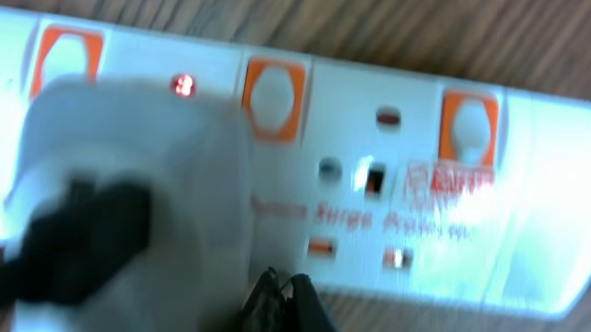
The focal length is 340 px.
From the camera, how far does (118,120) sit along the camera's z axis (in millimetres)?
75

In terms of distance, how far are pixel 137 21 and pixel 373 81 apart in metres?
0.076

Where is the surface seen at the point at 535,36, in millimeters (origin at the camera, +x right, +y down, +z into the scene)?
(78, -42, 111)

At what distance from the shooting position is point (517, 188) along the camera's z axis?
0.093 m

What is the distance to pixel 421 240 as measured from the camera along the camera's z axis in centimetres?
9.5

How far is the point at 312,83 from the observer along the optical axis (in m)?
0.091

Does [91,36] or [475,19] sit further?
[475,19]

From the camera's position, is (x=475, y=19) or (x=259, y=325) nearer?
(x=259, y=325)

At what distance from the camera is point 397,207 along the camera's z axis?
0.306 ft

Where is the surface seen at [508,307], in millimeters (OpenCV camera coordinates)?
(64, 42, 102)

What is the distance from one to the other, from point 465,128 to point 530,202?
27 mm

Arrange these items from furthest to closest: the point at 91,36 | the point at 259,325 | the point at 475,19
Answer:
the point at 475,19
the point at 91,36
the point at 259,325

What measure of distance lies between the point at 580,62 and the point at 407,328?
0.112 m

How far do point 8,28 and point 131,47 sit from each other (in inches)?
1.27

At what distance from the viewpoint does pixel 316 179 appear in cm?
9.2

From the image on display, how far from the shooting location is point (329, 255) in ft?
0.315

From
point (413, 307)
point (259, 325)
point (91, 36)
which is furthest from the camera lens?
point (413, 307)

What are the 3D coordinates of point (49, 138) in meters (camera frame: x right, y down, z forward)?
(-0.053, -0.006, 0.073)

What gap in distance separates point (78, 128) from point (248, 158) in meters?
0.039

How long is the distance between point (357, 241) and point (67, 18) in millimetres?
99

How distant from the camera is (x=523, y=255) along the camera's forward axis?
9.7cm

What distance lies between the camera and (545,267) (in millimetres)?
98
